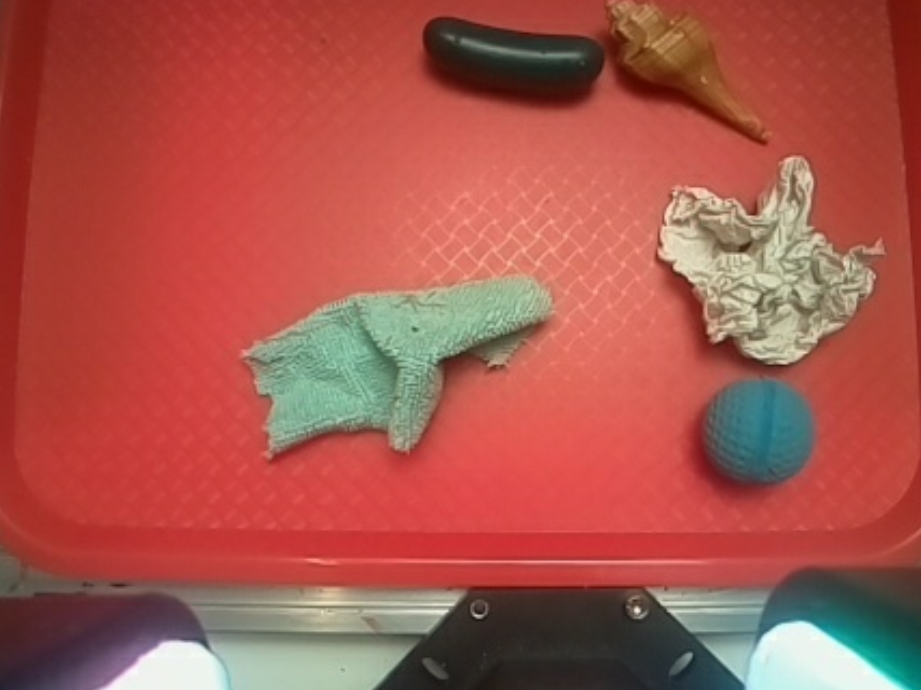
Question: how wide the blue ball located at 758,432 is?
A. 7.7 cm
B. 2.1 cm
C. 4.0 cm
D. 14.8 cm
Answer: C.

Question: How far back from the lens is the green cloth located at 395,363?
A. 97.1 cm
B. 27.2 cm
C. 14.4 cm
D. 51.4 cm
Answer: B.

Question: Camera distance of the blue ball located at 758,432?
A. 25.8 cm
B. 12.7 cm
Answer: A.

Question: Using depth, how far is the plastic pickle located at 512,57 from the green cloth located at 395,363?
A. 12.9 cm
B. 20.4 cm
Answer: A.

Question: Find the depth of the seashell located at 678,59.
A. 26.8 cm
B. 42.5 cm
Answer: A.

